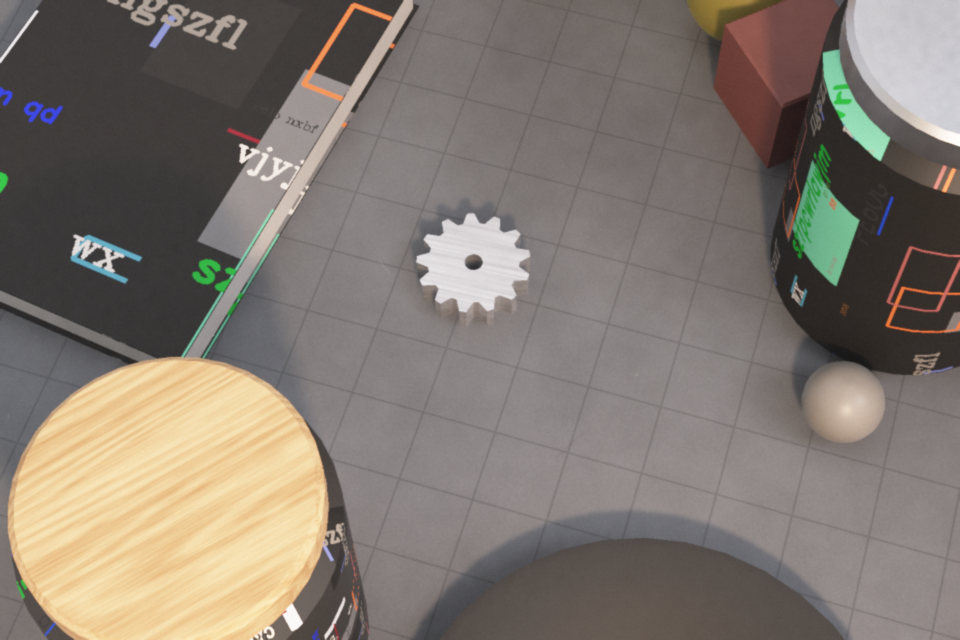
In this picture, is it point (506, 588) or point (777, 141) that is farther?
point (777, 141)

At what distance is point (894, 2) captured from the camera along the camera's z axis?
1.617 ft

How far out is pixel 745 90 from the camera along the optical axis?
620 millimetres

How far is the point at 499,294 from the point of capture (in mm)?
596

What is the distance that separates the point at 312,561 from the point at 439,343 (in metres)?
0.169

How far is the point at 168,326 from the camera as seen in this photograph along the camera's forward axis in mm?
584

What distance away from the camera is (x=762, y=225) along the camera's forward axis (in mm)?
621

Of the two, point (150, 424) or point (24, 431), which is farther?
point (24, 431)

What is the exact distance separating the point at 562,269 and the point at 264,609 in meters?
0.221

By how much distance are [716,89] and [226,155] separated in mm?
185

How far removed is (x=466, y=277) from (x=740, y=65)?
0.126 meters

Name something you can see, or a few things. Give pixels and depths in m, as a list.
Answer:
- jar (183, 513): 0.440 m
- block (772, 72): 0.603 m

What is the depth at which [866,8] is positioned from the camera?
0.492 m

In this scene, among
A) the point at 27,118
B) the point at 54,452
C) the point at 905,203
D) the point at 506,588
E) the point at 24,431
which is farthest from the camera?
the point at 27,118

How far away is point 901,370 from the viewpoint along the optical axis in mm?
582

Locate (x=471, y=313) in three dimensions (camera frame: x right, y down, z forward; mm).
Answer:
(-3, -2, 600)

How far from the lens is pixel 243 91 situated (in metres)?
0.629

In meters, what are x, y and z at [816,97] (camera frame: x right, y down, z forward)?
(0.102, -0.067, 0.518)
